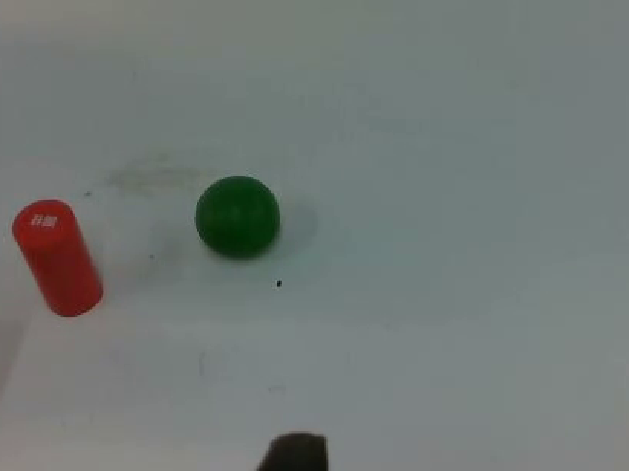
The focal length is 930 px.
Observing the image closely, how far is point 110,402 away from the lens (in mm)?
447

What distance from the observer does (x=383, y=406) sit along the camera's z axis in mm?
436

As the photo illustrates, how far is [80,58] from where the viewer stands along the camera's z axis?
0.617 metres

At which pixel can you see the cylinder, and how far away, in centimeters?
(60, 257), 44.7 centimeters

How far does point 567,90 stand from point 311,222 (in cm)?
18.9

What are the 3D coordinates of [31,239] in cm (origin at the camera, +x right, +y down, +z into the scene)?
(-13.0, 0.2, 43.9)

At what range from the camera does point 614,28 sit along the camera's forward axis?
614 millimetres

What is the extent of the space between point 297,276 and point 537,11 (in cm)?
27.5

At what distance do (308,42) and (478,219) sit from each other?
18.8 cm

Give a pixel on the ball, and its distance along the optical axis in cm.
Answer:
[239,216], 47.6 cm

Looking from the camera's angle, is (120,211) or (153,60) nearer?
(120,211)

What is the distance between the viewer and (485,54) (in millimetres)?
602

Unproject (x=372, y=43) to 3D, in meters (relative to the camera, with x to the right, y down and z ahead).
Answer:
(0.038, -0.127, 0.616)

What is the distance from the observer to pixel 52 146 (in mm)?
564

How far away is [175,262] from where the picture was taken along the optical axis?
19.72 inches

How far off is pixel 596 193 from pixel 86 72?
0.326 metres

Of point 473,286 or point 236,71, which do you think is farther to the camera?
point 236,71

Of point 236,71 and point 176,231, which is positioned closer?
point 176,231

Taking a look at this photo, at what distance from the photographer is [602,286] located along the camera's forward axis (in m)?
0.475
